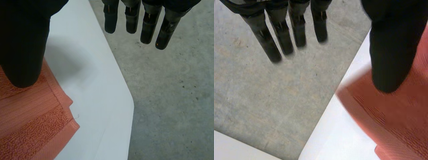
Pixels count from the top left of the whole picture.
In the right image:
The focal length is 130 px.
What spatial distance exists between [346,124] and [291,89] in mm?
276

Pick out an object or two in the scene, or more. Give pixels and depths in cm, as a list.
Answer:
- floor (264, 106): 50.1 cm

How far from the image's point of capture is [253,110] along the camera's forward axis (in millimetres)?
496

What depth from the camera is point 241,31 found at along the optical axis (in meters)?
0.473

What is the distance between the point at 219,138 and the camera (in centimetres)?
45.8

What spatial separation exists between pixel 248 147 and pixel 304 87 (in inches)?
11.80

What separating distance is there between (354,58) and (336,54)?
7.4 centimetres

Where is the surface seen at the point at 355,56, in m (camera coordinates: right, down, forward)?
(0.139, -0.099, 0.526)

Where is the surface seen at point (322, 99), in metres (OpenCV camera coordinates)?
(0.003, 0.074, 0.530)

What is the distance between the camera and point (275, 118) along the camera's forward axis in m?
0.509

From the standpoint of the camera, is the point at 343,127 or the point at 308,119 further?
the point at 308,119

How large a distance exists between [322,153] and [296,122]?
0.205 m

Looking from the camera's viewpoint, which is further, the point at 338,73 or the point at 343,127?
the point at 338,73

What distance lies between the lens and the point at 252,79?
48.9 centimetres

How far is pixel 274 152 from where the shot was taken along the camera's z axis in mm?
515

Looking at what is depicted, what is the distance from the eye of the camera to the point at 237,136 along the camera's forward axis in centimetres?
49.4

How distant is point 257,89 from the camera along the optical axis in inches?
19.42
